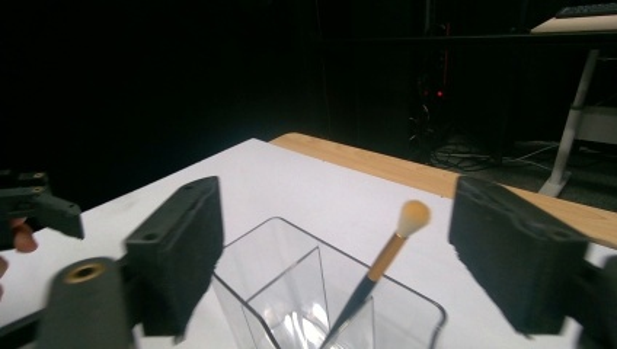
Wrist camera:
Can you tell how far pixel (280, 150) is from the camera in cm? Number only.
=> 58.7
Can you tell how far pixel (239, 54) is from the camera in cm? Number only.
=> 119.1
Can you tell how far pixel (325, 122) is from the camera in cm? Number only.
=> 158.5
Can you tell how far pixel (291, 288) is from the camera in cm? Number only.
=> 19.3
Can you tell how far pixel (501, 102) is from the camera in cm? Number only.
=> 145.1
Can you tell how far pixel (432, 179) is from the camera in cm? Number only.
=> 46.5
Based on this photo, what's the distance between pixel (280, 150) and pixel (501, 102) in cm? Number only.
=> 131.2
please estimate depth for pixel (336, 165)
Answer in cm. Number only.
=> 53.7
